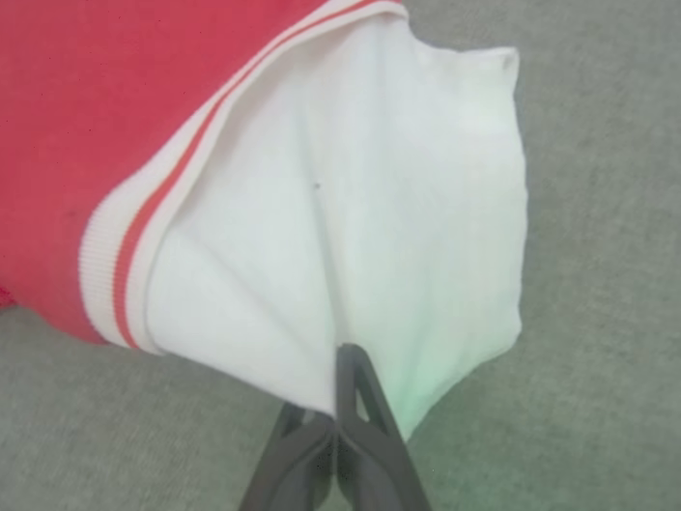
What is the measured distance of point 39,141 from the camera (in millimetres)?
154

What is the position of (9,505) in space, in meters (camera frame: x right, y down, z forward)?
(-0.113, 0.086, 0.152)

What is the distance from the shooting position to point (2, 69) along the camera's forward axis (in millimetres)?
163

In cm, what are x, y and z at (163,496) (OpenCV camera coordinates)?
(-5.7, 7.8, 14.7)

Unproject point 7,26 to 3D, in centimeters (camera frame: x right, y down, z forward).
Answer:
(-11.9, -8.2, 16.6)

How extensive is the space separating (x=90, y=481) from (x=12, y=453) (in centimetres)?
3.1

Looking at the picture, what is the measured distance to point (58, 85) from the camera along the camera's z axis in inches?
6.46

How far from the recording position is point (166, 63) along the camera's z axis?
6.61 inches

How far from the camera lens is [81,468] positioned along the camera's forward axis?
0.153 meters

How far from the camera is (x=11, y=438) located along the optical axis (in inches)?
6.20

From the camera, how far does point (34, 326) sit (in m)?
0.166

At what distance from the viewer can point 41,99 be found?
161 millimetres

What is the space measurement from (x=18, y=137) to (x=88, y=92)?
0.028 meters

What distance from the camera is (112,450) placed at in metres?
0.153
